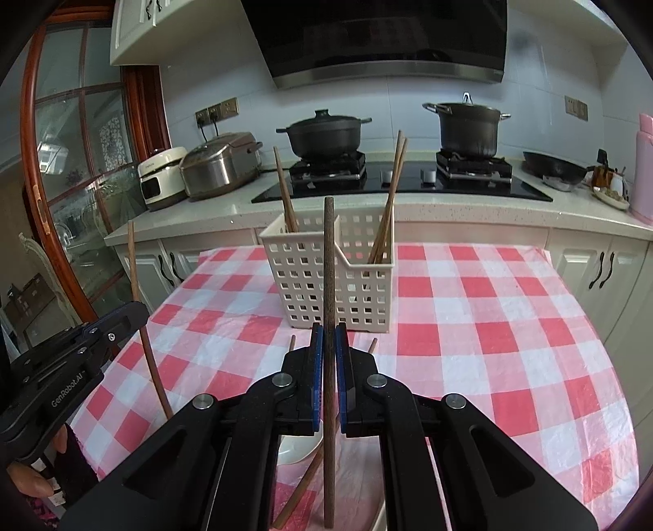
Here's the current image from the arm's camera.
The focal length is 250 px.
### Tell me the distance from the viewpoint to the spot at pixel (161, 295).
0.863 m

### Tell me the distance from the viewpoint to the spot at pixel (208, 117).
0.986 m

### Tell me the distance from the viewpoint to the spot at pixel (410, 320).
0.335 m

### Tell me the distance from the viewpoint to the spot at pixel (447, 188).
0.518 m

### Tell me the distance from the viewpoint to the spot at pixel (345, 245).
0.348 m

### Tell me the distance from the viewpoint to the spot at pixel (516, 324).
0.282 m

